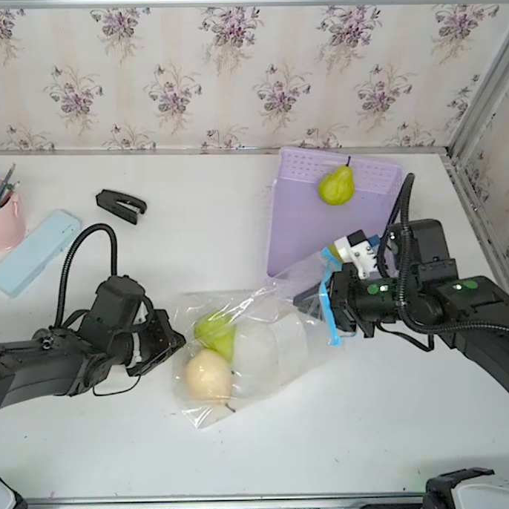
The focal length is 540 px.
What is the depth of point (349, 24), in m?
1.05
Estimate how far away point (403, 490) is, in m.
0.80
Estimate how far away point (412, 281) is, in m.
0.66
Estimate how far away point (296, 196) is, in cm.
115.2
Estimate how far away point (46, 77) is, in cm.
111.9
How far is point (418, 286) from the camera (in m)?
0.65
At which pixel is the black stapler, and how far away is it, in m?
(110, 201), 1.117 m
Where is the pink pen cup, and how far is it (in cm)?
(4, 228), 102.8 cm
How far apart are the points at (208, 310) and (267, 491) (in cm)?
27.9
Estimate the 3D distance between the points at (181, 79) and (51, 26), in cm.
27.9
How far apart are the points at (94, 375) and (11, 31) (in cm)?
68.7
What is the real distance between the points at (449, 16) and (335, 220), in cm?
44.4
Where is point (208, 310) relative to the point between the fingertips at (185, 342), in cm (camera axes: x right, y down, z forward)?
3.7, -5.4, -0.3
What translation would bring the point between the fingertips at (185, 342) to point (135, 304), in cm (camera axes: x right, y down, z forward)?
-6.9, -9.2, -15.8
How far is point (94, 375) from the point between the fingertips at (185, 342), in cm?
24.6
